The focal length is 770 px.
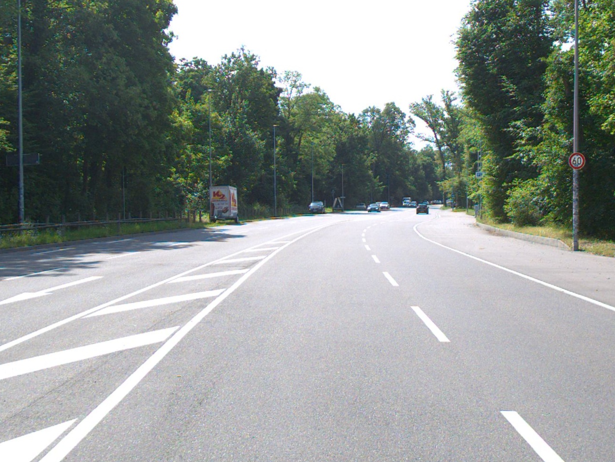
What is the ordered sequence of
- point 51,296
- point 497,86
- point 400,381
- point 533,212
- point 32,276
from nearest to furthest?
point 400,381 → point 51,296 → point 32,276 → point 533,212 → point 497,86

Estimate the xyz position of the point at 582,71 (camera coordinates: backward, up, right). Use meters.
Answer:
(-31.60, 6.37, 11.61)

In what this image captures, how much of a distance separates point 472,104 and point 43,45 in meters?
27.7

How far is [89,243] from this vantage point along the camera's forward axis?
96.0 feet

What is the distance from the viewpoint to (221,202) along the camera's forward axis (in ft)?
173

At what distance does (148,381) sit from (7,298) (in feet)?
21.9

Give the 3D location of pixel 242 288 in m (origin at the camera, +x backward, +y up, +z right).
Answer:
(-13.98, -0.99, -1.18)

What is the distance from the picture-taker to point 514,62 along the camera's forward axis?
156 feet

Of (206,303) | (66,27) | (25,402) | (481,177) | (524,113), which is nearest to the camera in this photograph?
(25,402)

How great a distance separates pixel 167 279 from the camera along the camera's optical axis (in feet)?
50.4

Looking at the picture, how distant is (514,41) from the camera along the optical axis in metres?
46.9

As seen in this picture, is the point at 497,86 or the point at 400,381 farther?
the point at 497,86

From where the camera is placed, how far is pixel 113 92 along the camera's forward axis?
41.7 meters

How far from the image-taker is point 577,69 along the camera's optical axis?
31610mm

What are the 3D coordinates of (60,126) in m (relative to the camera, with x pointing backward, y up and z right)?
(-42.00, 5.41, -13.37)

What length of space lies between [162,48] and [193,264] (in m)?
27.0

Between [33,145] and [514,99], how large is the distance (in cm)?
3012

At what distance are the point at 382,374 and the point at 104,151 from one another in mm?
36945

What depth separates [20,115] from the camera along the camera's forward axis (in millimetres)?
32791

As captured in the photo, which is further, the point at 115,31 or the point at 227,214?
the point at 227,214

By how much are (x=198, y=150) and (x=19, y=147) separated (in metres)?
30.5

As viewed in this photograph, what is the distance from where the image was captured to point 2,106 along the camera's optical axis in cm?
3552

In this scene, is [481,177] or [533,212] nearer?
[533,212]
